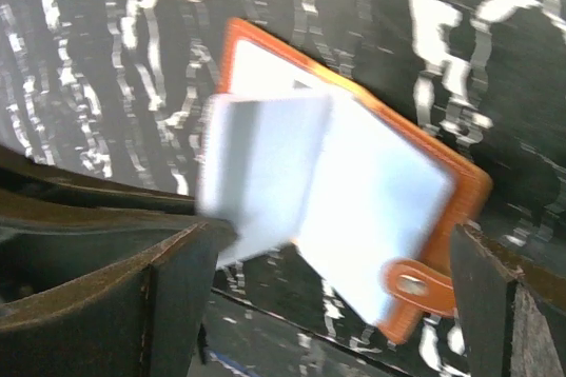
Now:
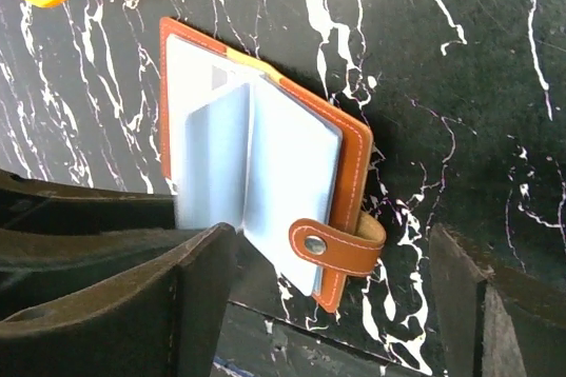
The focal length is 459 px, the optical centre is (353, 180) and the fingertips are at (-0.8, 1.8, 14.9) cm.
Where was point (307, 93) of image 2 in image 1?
[408, 124]
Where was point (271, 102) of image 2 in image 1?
[355, 123]
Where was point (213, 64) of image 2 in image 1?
[295, 78]
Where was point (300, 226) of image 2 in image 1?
[399, 266]
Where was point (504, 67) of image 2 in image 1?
out of view
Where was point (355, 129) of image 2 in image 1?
[467, 171]
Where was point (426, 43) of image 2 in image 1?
[557, 93]
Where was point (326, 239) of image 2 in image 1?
[424, 279]
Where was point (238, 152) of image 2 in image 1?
[299, 161]
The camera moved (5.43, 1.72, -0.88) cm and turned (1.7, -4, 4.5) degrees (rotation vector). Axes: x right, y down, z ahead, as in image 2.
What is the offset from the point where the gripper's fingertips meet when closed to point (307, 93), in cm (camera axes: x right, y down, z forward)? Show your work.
Same point in image 1: (408, 124)
Lens distortion: small
Corrected for the turn = (408, 124) rotated by (-1.7, 4, -4.5) degrees = (436, 132)
Disparity in x = 436 - 307 = 129 px
Pixels from centre = 436 - 353 = 83 px
Depth = (focal length * move right - pixels from centre * move ahead) / disparity = (459 * 5.43 - 83 * (-0.88)) / 129 = (2492.37 - (-73.04)) / 129 = 2565.41 / 129 = 19.9 cm
Right of the camera = (x - centre x) * depth / focal length = (307 - 353) * 19.9 / 459 = -2.0 cm
Down from the camera = (y - centre y) * depth / focal length = (93 - 180) * 19.9 / 459 = -3.8 cm
Offset = (right, down, depth) - fingertips = (-2.0, -3.8, 19.9) - (-0.8, 1.8, 14.9) = (-1.2, -5.6, 5.0) cm
Is that point where the fingertips would close? no
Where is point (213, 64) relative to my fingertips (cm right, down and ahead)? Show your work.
Same point in image 1: (295, 78)
Lens distortion: small
Corrected for the turn = (295, 78) rotated by (-1.7, 4, -4.5) degrees = (320, 96)
Disparity in x = 320 - 213 = 107 px
Pixels from centre = 320 - 353 = -33 px
Depth = (focal length * move right - pixels from centre * move ahead) / disparity = (459 * 5.43 - (-33) * (-0.88)) / 107 = (2492.37 - 29.04) / 107 = 2463.33 / 107 = 23.0 cm
Right of the camera = (x - centre x) * depth / focal length = (213 - 353) * 23.0 / 459 = -7.0 cm
Down from the camera = (y - centre y) * depth / focal length = (64 - 180) * 23.0 / 459 = -5.8 cm
Offset = (right, down, depth) - fingertips = (-7.0, -5.8, 23.0) - (-0.8, 1.8, 14.9) = (-6.2, -7.6, 8.1) cm
Is that point where the fingertips would close? no
